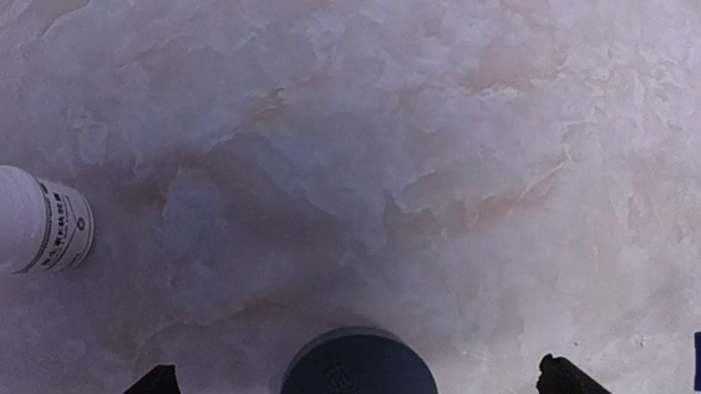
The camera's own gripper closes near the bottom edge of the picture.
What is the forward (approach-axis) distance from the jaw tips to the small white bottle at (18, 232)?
2 cm

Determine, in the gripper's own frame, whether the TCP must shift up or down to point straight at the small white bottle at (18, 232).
up

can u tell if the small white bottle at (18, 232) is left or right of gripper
left

